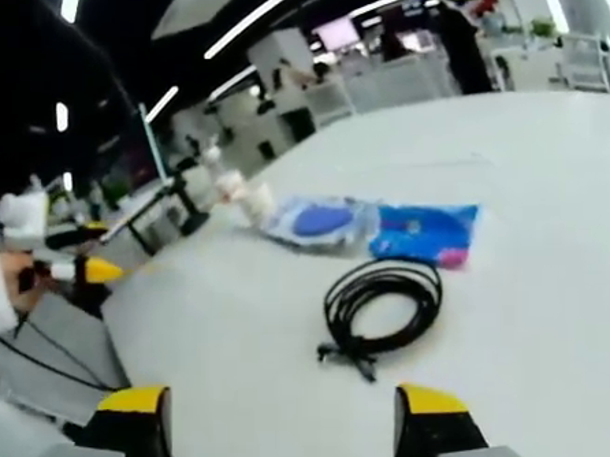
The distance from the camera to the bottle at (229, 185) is 21.5 in.
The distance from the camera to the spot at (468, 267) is 10.3 in.
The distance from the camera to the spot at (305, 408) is 8.0 in.
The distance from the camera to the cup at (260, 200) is 20.1 in.
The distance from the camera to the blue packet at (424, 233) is 12.6 in.
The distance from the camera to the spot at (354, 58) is 129.4 in.
